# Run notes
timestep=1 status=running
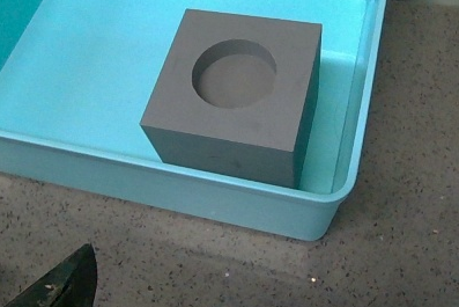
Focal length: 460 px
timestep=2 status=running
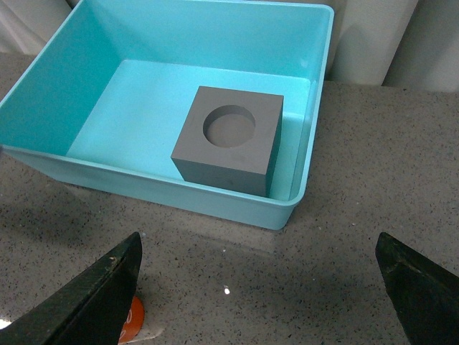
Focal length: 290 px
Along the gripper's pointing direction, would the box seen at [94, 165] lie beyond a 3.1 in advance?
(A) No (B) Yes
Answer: B
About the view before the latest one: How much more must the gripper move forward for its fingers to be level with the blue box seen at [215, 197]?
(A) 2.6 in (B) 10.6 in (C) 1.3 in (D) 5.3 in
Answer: D
